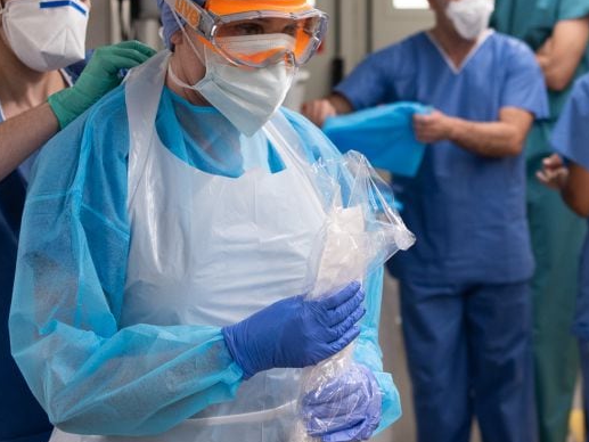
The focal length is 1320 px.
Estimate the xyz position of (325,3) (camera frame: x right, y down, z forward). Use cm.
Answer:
(11, -81, 489)

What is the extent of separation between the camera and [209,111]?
165cm

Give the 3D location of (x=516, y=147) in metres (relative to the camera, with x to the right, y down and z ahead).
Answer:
(0.55, -0.18, 3.26)

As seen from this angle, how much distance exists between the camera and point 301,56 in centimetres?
165

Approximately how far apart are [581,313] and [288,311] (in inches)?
61.3

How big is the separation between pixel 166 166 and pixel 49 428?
1.88 ft

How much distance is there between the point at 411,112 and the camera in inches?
125

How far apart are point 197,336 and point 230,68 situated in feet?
1.09

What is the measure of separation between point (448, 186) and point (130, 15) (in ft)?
4.01

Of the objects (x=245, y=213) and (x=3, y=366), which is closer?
(x=245, y=213)

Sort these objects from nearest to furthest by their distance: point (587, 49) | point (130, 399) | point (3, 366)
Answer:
point (130, 399)
point (3, 366)
point (587, 49)

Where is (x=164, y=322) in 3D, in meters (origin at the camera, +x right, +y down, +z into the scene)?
(-0.15, 0.12, 1.54)

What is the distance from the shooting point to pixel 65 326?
57.7 inches

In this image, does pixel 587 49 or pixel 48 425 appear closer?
pixel 48 425

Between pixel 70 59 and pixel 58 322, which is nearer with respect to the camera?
pixel 58 322

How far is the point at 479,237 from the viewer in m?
3.31

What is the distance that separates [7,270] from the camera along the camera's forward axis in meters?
1.92

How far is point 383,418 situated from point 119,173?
44 cm

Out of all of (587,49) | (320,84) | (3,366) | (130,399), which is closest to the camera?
(130,399)

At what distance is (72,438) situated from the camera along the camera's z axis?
157 cm

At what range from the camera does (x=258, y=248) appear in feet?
5.14

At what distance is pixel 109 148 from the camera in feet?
5.09

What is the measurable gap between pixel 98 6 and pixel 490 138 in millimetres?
1432
